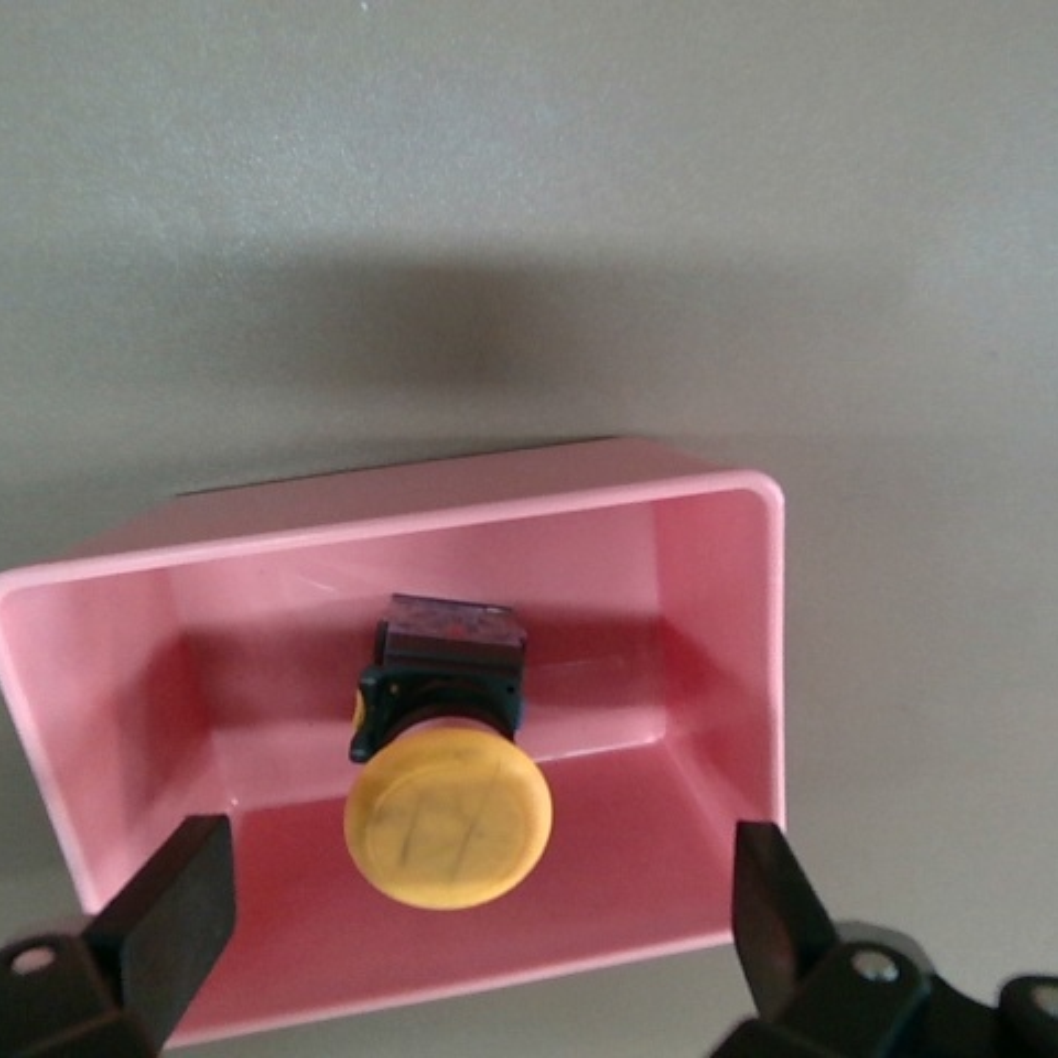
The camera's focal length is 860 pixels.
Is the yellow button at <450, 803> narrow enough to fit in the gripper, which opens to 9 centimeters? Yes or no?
yes
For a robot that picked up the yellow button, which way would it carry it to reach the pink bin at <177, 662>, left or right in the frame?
left
